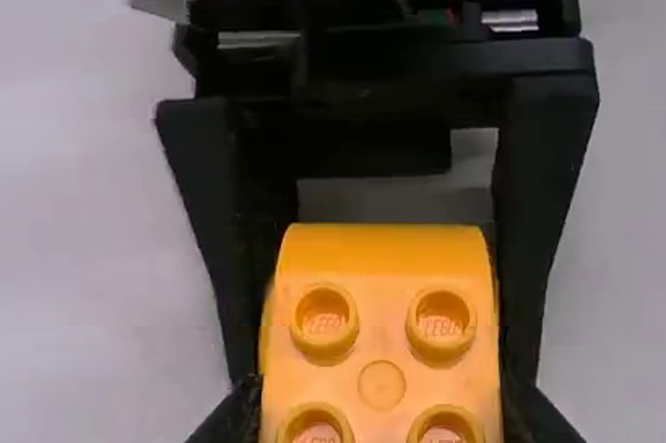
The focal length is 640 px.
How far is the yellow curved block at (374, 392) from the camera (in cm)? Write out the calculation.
True size ≈ 3.1 cm
Endpoints: (263, 392), (499, 392)
Size in the image = 499 - 263 = 236 px
Depth = focal length * true size / size in the image = 640 * 3.1 / 236 = 8.4 cm
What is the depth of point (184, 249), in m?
0.20
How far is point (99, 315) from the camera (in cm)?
19.0
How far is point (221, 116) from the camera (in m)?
0.15
